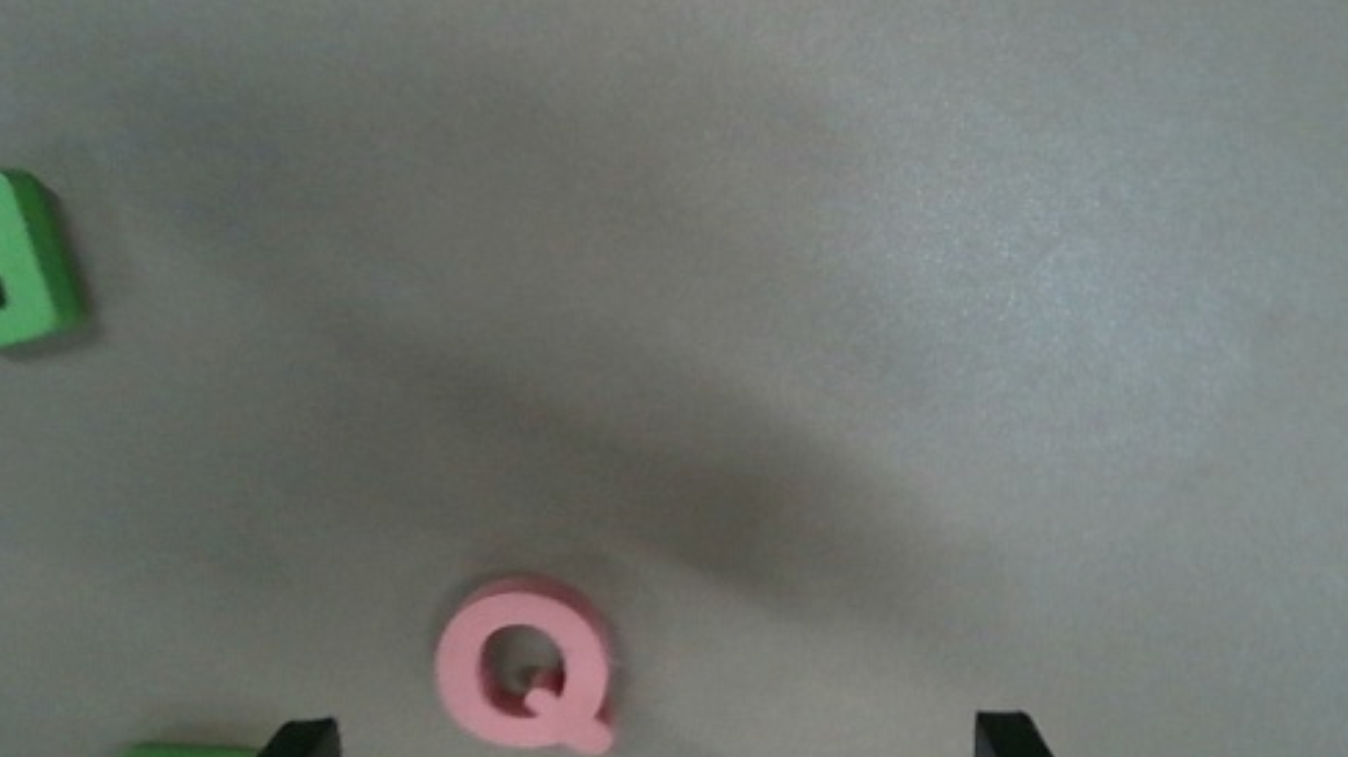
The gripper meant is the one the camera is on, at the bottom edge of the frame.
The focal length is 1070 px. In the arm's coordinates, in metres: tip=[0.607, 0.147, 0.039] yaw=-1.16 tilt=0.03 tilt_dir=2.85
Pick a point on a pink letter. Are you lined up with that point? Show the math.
Pink letter: pixel (562, 708)
Spot straight below the gripper: (677, 618)
Error right in the image ≈ -0.023 m
Error up in the image ≈ -0.015 m
Image right, in the arm's axes = (cos(yaw), sin(yaw)) = (cos(-1.16), sin(-1.16)) = (0.399, -0.917)
Image up, in the arm's axes = (-sin(yaw), cos(yaw)) = (0.917, 0.399)
Move = error right * image right + error up * image up = -0.023 * (0.399, -0.917) + (-0.015) * (0.917, 0.399) = (-0.023, 0.015) m
Target = tip + move = (0.607, 0.147) + (-0.023, 0.015) = (0.584, 0.162) m
Distance to move = sqrt((-0.023)^2 + 0.015^2) = 0.027 m
Lined up (within 0.02 m)? 0.027 >= 0.02, so no
